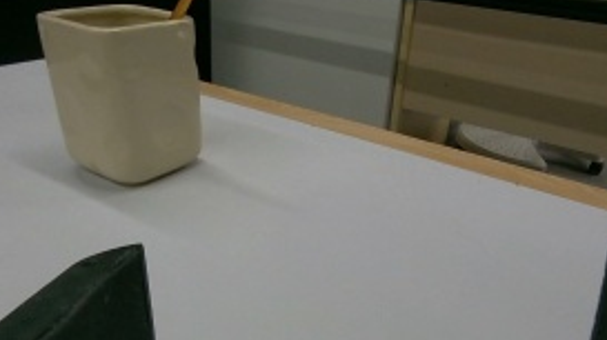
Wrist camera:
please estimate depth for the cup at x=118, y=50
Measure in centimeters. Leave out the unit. 29.1
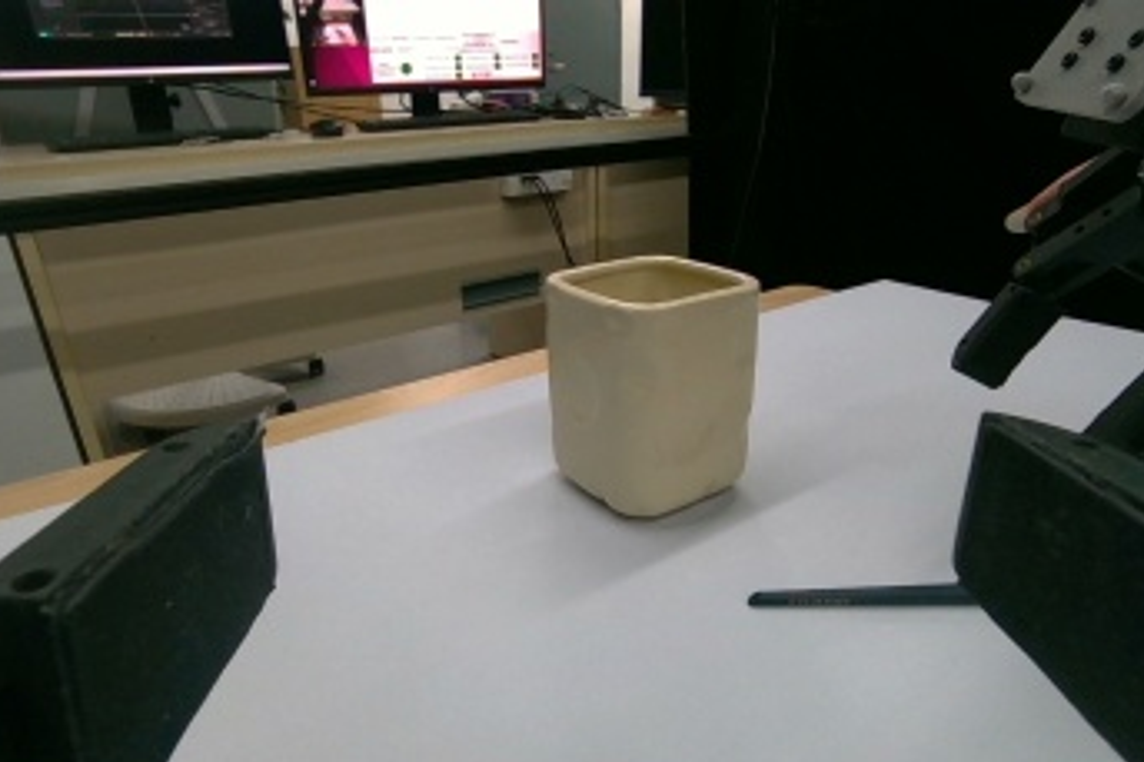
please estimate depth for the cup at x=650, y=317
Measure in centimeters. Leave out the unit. 29.8
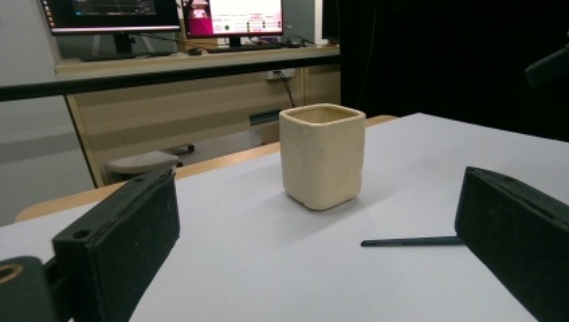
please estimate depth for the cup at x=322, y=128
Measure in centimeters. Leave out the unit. 29.5
